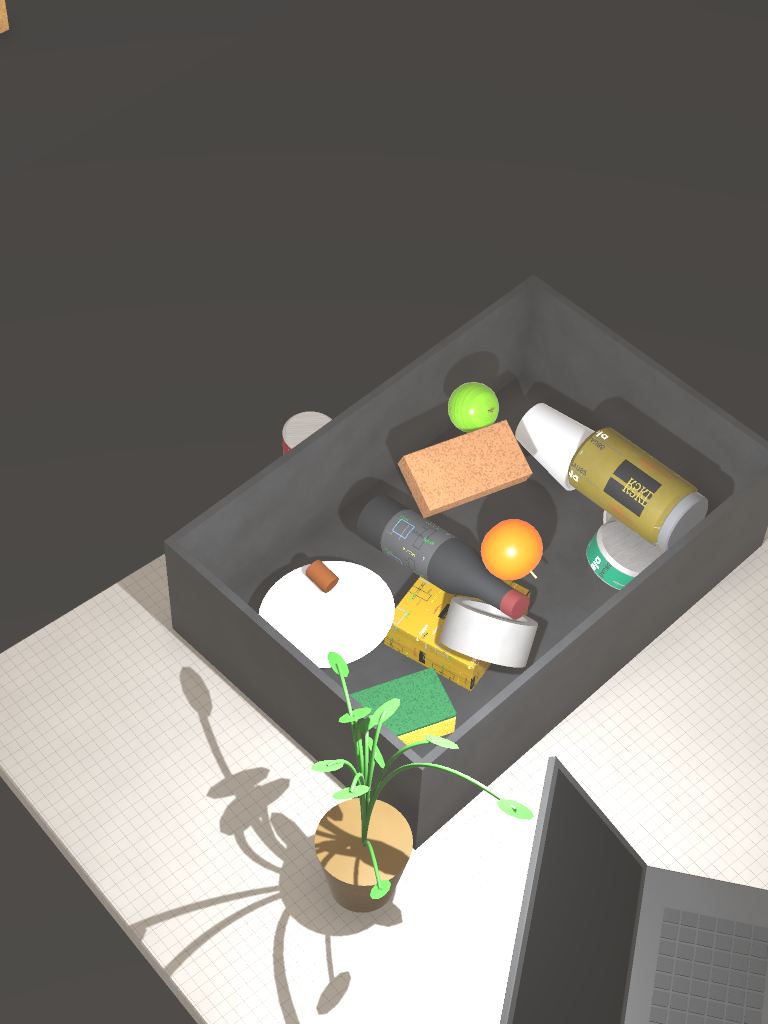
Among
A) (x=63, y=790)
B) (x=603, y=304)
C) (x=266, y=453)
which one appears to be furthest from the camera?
(x=603, y=304)

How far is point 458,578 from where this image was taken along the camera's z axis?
2.205 metres

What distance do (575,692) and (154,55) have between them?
7.930 feet

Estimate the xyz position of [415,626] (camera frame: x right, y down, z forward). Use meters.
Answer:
(0.036, 0.131, 2.239)

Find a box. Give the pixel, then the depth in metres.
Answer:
(464, 468), 2.276 metres

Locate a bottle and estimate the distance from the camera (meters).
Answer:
(435,555), 2.220 meters

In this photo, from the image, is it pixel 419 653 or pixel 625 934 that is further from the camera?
pixel 419 653

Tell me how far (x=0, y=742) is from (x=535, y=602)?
64.0cm

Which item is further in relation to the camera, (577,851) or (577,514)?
(577,514)

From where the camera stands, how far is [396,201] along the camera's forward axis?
393.7 cm

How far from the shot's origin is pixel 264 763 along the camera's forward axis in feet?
7.164

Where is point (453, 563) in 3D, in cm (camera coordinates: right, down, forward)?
(7.8, 5.8, 220.7)

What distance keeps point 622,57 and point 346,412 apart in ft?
7.242

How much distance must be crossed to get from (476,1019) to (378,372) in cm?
182.5

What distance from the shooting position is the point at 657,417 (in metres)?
2.385

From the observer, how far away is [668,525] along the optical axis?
87.64 inches

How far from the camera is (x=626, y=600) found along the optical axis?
2139 millimetres

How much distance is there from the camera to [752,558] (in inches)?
93.61

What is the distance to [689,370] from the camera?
3.679 metres
